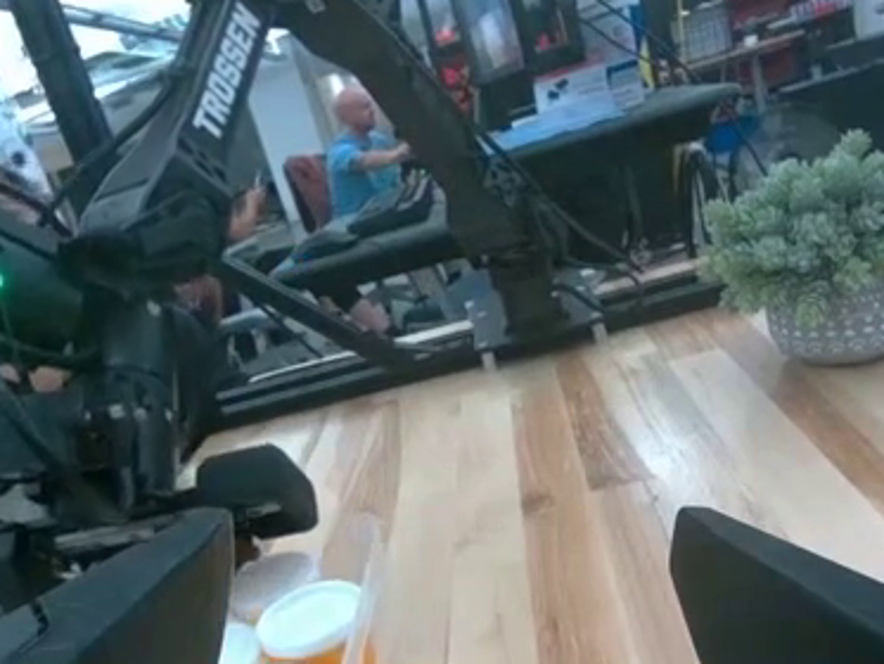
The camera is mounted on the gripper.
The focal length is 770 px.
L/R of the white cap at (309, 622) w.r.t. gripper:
left
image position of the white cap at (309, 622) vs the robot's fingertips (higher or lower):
lower
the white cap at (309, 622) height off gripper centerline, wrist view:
13.0 cm down
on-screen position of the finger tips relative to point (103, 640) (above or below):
above
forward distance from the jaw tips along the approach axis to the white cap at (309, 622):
15.8 cm
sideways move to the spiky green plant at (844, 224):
26.1 cm right
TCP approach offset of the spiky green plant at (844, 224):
36.5 cm
